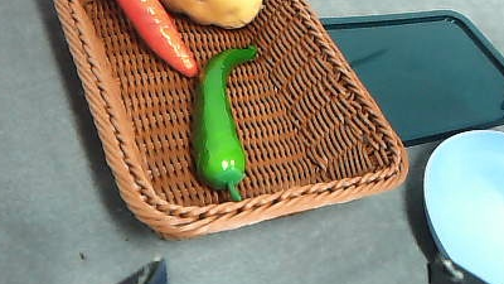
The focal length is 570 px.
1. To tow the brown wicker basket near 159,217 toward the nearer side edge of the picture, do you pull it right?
No.
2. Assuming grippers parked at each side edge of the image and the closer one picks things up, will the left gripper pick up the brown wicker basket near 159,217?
Yes.
